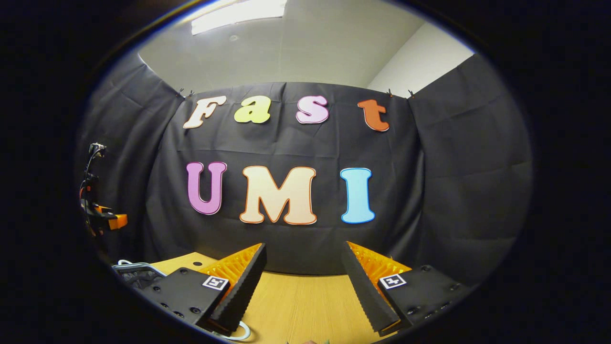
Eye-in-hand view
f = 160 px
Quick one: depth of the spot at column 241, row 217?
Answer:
The range from the camera to the spot at column 241, row 217 is 66.4 cm.
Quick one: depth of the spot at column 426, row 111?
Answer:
The range from the camera to the spot at column 426, row 111 is 72.5 cm.
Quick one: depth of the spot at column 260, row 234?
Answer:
The range from the camera to the spot at column 260, row 234 is 66.1 cm.
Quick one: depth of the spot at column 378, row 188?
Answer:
The range from the camera to the spot at column 378, row 188 is 74.1 cm.
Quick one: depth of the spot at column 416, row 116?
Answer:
The range from the camera to the spot at column 416, row 116 is 83.8 cm.
